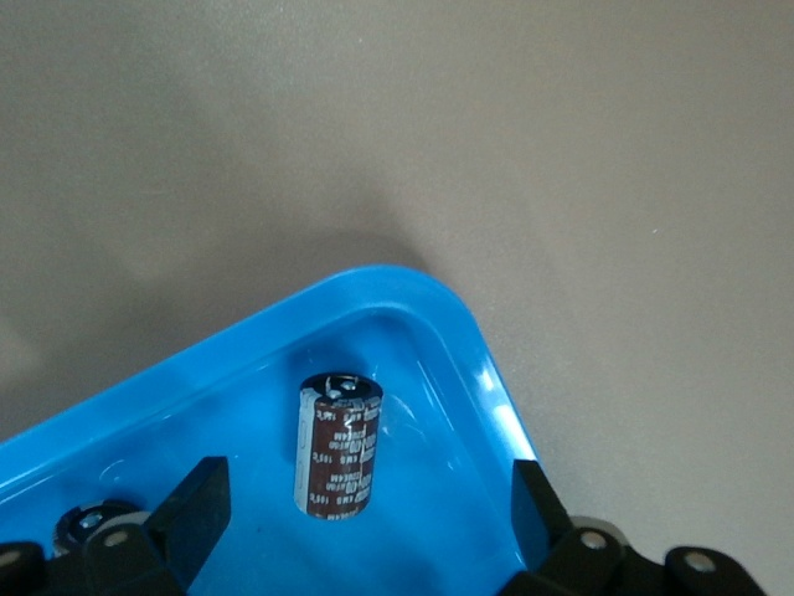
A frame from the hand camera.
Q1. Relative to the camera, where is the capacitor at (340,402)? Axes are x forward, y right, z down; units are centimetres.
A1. (16.3, -2.1, 3.4)

